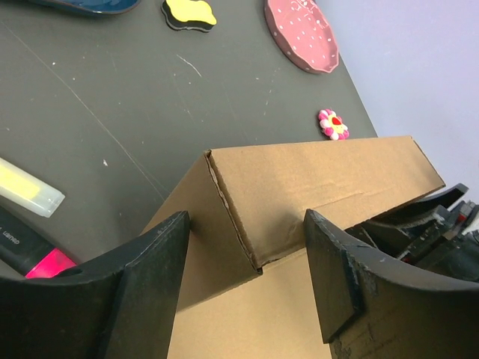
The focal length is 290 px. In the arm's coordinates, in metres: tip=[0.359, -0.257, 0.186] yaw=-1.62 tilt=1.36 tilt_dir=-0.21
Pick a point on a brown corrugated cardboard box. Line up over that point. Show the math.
Brown corrugated cardboard box: pixel (247, 196)
Going straight down, the gripper lands at: (245, 217)
Gap right in the picture ≈ -0.008 m
Gap up in the picture ≈ 0.006 m
Picture right, in the arm's axes = (cos(yaw), sin(yaw)) = (cos(-1.62), sin(-1.62)) = (-0.049, -0.999)
Picture up, in the arm's axes = (-sin(yaw), cos(yaw)) = (0.999, -0.049)
Move = gap right × picture right + gap up × picture up = -0.008 × (-0.049, -0.999) + 0.006 × (0.999, -0.049) = (0.006, 0.008) m
Target = tip + move = (0.359, -0.257) + (0.006, 0.008) = (0.365, -0.249) m
Distance to move = √(0.006² + 0.008²) = 0.010 m
Lined up before the move (within 0.02 m)? 0.010 < 0.02, so yes
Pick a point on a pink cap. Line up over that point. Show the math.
Pink cap: pixel (55, 262)
Going straight down, the gripper lands at: (245, 217)
Gap right in the picture ≈ -0.068 m
Gap up in the picture ≈ -0.009 m
Picture right, in the arm's axes = (cos(yaw), sin(yaw)) = (cos(-1.62), sin(-1.62)) = (-0.049, -0.999)
Picture up, in the arm's axes = (-sin(yaw), cos(yaw)) = (0.999, -0.049)
Move = gap right × picture right + gap up × picture up = -0.068 × (-0.049, -0.999) + (-0.009) × (0.999, -0.049) = (-0.006, 0.068) m
Target = tip + move = (0.359, -0.257) + (-0.006, 0.068) = (0.353, -0.189) m
Distance to move = √((-0.006)² + 0.068²) = 0.068 m
Lined up before the move (within 0.02 m)? 0.068 ≥ 0.02, so no
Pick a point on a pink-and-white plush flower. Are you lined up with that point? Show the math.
Pink-and-white plush flower: pixel (331, 123)
Going straight down, the gripper lands at: (245, 217)
Gap right in the picture ≈ 0.294 m
Gap up in the picture ≈ 0.269 m
Picture right, in the arm's axes = (cos(yaw), sin(yaw)) = (cos(-1.62), sin(-1.62)) = (-0.049, -0.999)
Picture up, in the arm's axes = (-sin(yaw), cos(yaw)) = (0.999, -0.049)
Move = gap right × picture right + gap up × picture up = 0.294 × (-0.049, -0.999) + 0.269 × (0.999, -0.049) = (0.254, -0.307) m
Target = tip + move = (0.359, -0.257) + (0.254, -0.307) = (0.613, -0.564) m
Distance to move = √(0.254² + (-0.307)²) = 0.398 m
Lined up (within 0.02 m)? 0.398 ≥ 0.02, so no
